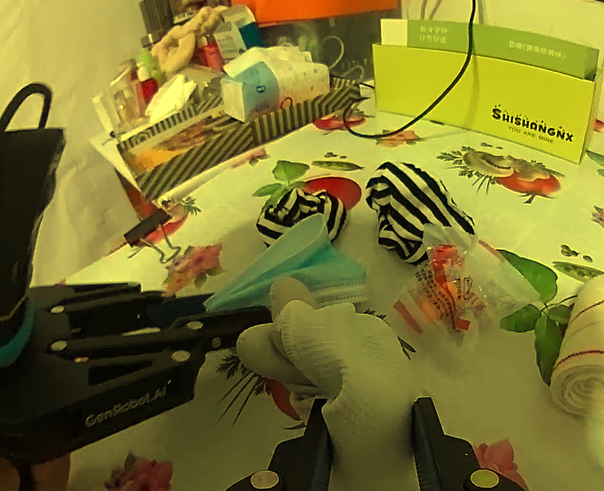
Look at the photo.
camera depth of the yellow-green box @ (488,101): 34.1 cm
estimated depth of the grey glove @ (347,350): 10.0 cm
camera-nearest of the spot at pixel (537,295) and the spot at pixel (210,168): The spot at pixel (537,295)
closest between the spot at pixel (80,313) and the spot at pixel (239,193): The spot at pixel (80,313)
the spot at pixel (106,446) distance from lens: 17.2 cm
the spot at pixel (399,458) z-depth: 9.2 cm
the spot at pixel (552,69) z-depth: 26.6 cm
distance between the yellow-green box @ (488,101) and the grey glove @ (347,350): 35.9 cm
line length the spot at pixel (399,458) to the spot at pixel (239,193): 29.5 cm
